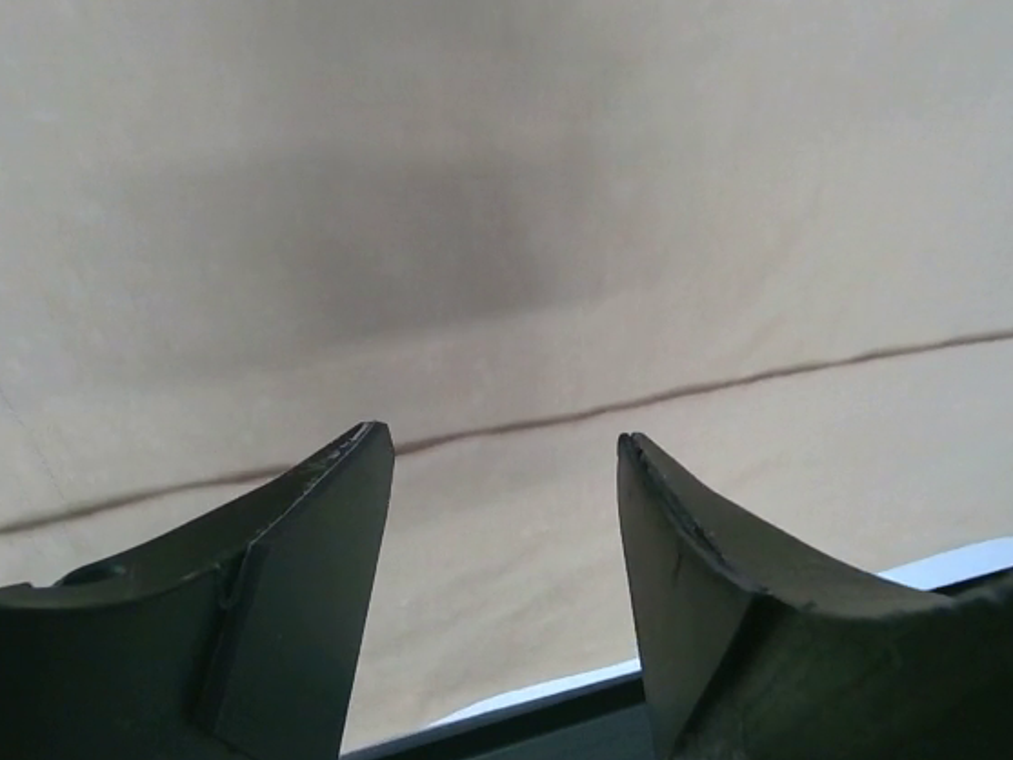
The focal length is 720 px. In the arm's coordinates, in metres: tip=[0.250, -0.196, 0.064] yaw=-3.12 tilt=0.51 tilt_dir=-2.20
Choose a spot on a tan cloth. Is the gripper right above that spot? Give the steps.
Tan cloth: at (300, 177)
Spot straight below the gripper: (449, 341)
Gap right in the image: about -0.032 m
Gap up in the image: about 0.047 m
Image right, in the arm's axes = (cos(yaw), sin(yaw)) = (cos(-3.12), sin(-3.12)) = (-1.000, -0.022)
Image up, in the arm's axes = (-sin(yaw), cos(yaw)) = (0.022, -1.000)
Move = gap right * image right + gap up * image up = -0.032 * (-1.000, -0.022) + 0.047 * (0.022, -1.000) = (0.033, -0.046) m
New position = tip + move = (0.250, -0.196) + (0.033, -0.046) = (0.283, -0.242) m
Length of the move = sqrt(0.033^2 + (-0.046)^2) = 0.057 m
Lined up (within 0.02 m)? 0.057 >= 0.02, so no
